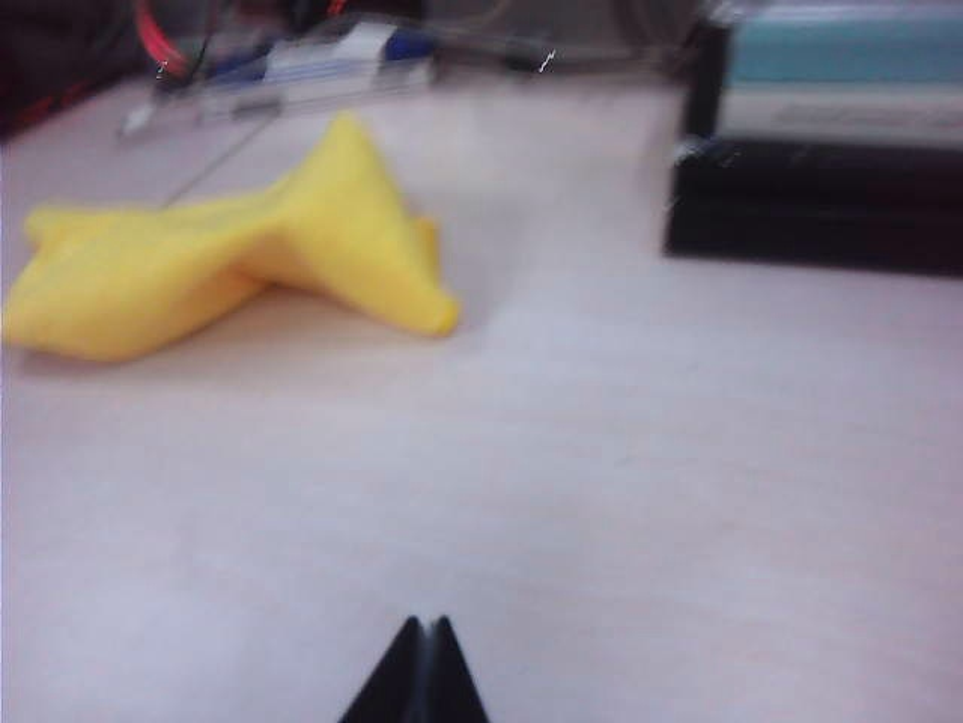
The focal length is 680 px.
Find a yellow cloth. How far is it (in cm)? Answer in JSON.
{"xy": [115, 285], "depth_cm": 30.2}
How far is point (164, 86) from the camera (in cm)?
60.6
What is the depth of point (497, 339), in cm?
31.8
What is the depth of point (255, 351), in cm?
32.6
